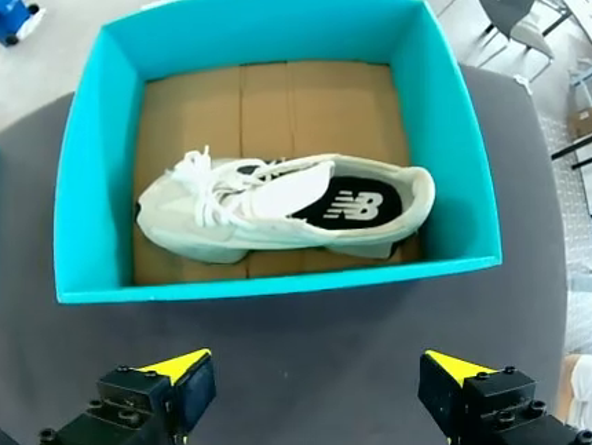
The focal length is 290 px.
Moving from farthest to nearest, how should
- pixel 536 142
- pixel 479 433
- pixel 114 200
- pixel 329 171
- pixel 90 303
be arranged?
pixel 536 142 > pixel 90 303 > pixel 114 200 > pixel 329 171 > pixel 479 433

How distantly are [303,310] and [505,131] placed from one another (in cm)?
42.3

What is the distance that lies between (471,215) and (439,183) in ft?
0.21

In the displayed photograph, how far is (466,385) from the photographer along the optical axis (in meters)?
0.07

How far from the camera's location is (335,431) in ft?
0.96

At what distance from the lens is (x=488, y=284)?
0.33m

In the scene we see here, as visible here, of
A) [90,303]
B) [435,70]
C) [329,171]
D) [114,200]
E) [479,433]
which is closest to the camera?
[479,433]

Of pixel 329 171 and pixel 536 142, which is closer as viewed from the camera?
pixel 329 171

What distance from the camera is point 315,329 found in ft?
1.03

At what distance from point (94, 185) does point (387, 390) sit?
16.02 inches

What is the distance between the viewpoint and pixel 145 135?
1.105 ft

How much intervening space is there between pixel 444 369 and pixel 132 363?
36.2 centimetres

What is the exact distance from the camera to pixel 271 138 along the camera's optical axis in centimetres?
34.2

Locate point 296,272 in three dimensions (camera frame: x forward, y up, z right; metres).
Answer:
(0.321, -0.055, 0.001)

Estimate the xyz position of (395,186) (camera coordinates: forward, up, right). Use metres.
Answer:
(0.265, 0.036, 0.095)

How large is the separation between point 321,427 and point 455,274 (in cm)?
26.0

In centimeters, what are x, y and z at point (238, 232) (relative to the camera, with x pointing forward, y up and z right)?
(23.4, -0.7, -4.7)

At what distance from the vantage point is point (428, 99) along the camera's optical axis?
0.28 metres

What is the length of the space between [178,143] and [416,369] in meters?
0.41

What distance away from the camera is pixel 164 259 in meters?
0.32

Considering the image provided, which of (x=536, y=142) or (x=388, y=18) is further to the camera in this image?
(x=536, y=142)

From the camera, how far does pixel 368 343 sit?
31.1 cm

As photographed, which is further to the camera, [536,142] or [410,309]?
[536,142]
